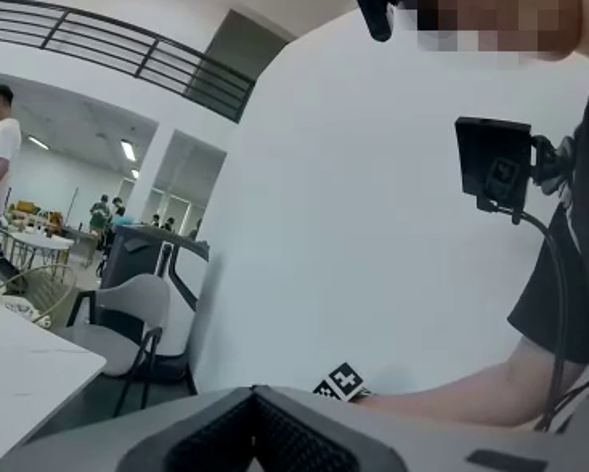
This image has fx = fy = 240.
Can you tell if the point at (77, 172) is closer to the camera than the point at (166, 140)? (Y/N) N
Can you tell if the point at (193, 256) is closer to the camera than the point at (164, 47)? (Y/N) Y
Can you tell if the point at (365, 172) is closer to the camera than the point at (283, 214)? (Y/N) Y
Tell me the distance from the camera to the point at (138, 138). about 3.68 m
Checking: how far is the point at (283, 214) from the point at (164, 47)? about 3.35 m
